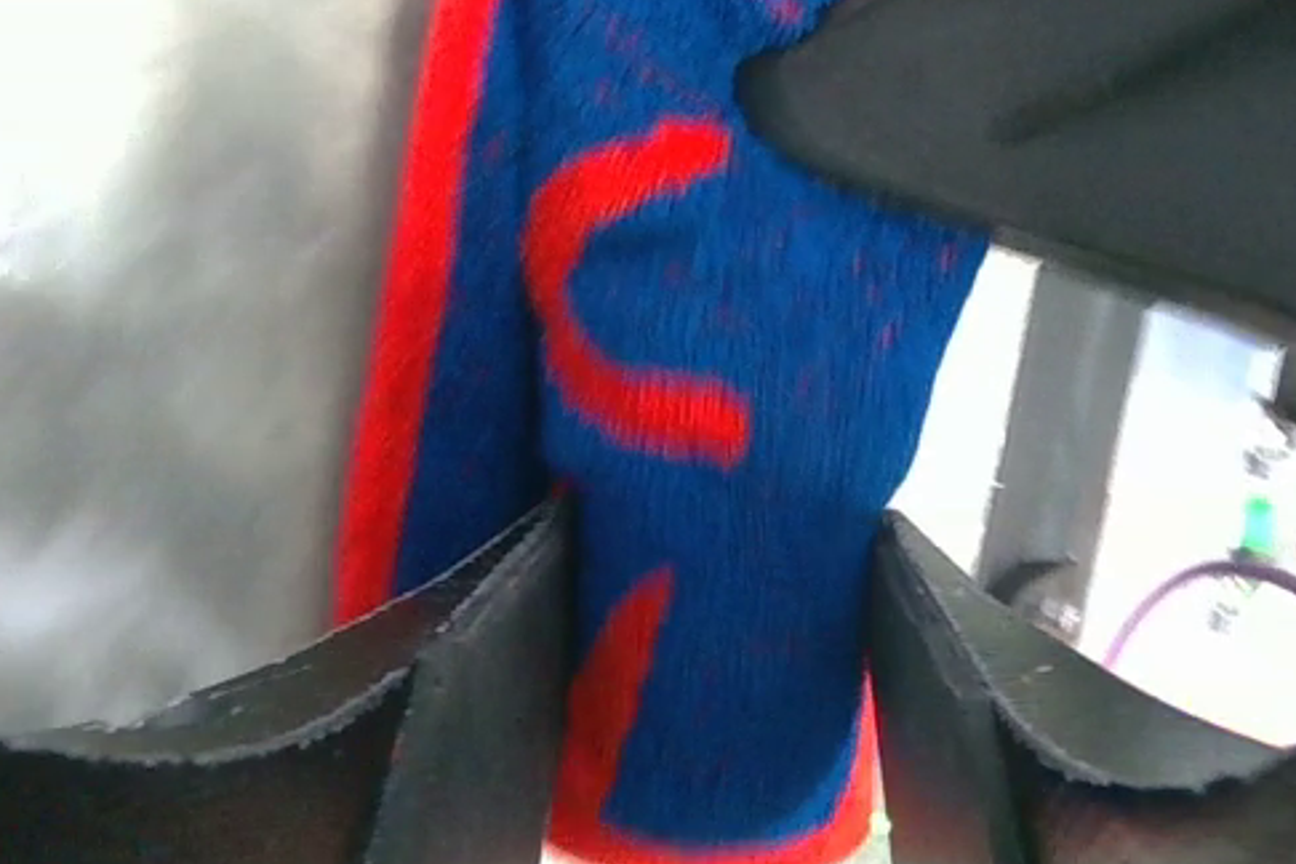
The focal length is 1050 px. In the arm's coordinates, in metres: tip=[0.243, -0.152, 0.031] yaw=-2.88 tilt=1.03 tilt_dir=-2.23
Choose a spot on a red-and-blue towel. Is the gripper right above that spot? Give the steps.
Red-and-blue towel: pixel (644, 318)
Going straight down, the gripper lands at: (720, 528)
Gap right in the picture ≈ -0.017 m
Gap up in the picture ≈ 0.034 m
Picture right, in the arm's axes = (cos(yaw), sin(yaw)) = (cos(-2.88), sin(-2.88)) = (-0.966, -0.259)
Picture up, in the arm's axes = (-sin(yaw), cos(yaw)) = (0.259, -0.966)
Move = gap right × picture right + gap up × picture up = -0.017 × (-0.966, -0.259) + 0.034 × (0.259, -0.966) = (0.025, -0.028) m
New position = tip + move = (0.243, -0.152) + (0.025, -0.028) = (0.268, -0.180) m
Distance to move = √(0.025² + (-0.028)²) = 0.038 m
Lined up (within 0.02 m)? 0.038 ≥ 0.02, so no
